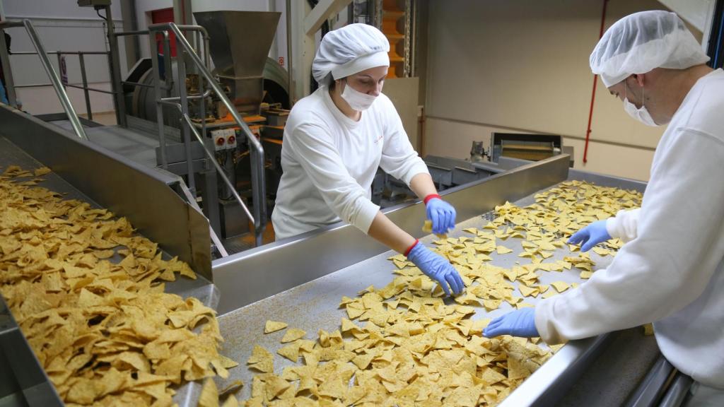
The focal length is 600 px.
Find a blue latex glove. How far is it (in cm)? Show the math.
Location: (514, 324)
Edges: (483, 331), (535, 321)
Size in the image = sqrt((535 - 483)^2 + (331 - 321)^2) = 53 px
Real size ≈ 15.5 cm
Distance from the camera = focal length * real size / size in the image = 600 * 15.5 / 53 = 175.5 cm
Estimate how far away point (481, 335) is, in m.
1.843
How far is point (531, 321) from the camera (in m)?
1.736
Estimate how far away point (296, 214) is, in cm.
247.9
